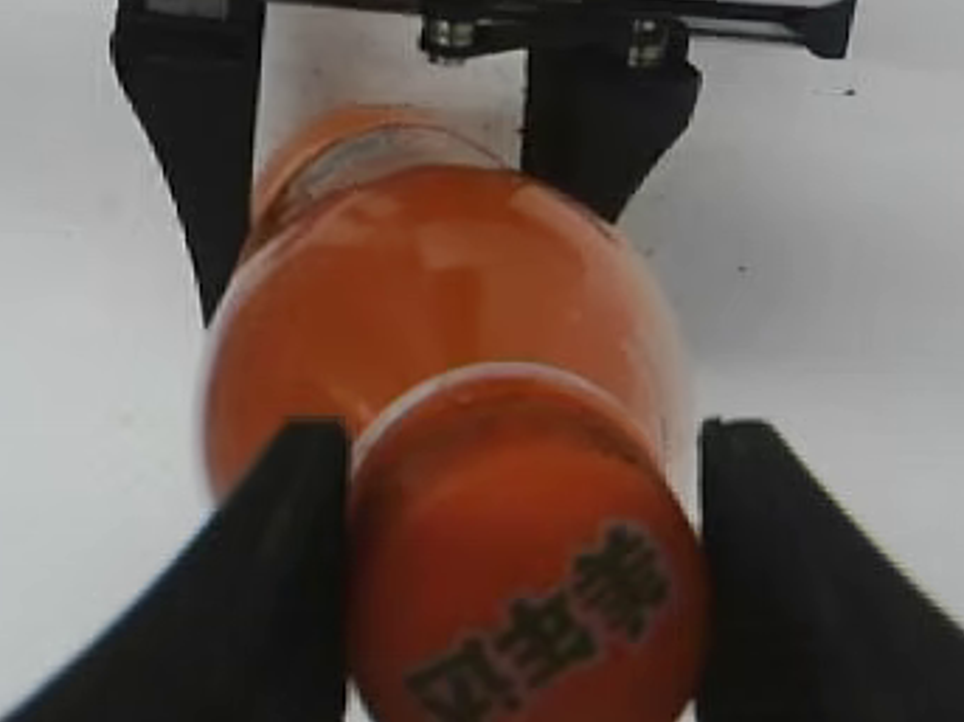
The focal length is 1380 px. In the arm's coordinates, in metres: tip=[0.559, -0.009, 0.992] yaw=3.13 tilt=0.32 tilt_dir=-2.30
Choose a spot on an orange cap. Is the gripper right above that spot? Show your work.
Orange cap: pixel (529, 630)
Where the gripper would land: (530, 521)
Error right in the image ≈ -0.005 m
Error up in the image ≈ -0.001 m
Image right, in the arm's axes = (cos(yaw), sin(yaw)) = (cos(3.13), sin(3.13)) = (-1.000, 0.012)
Image up, in the arm's axes = (-sin(yaw), cos(yaw)) = (-0.012, -1.000)
Move = error right × image right + error up × image up = -0.005 × (-1.000, 0.012) + (-0.001) × (-0.012, -1.000) = (0.005, 0.001) m
New position = tip + move = (0.559, -0.009) + (0.005, 0.001) = (0.564, -0.008) m
Length of the move = √(0.005² + 0.001²) = 0.005 m
Lined up (within 0.02 m)? 0.005 < 0.02, so yes
